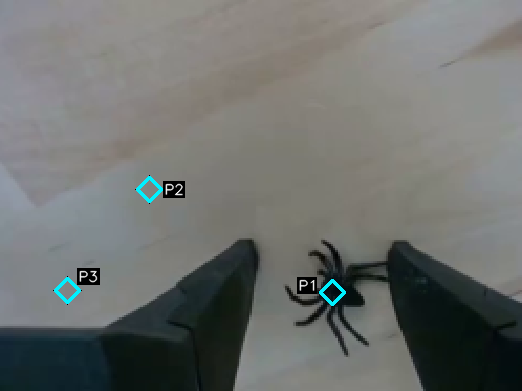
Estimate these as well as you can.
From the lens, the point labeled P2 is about 0.10m away.
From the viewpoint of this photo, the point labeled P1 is 0.10m away.
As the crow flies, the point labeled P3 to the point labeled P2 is 0.04m.
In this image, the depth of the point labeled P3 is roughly 0.11m.
